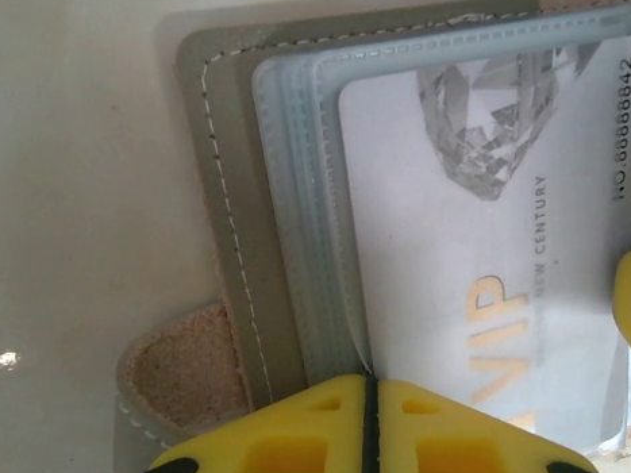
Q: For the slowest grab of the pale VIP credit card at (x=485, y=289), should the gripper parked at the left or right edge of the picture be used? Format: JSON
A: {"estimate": "left"}
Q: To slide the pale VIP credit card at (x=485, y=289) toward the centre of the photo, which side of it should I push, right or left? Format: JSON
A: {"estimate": "right"}
